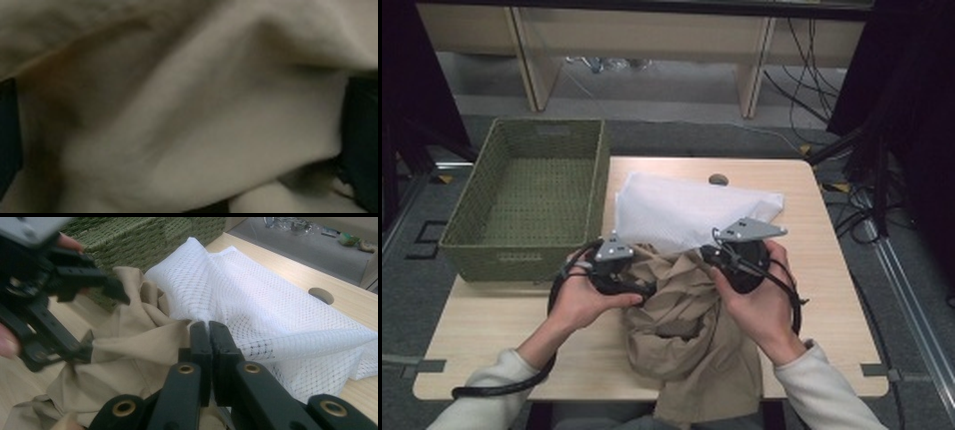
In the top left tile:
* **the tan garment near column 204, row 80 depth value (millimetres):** 83
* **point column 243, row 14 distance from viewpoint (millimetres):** 79
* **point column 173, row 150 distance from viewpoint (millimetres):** 86
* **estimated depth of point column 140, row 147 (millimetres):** 85
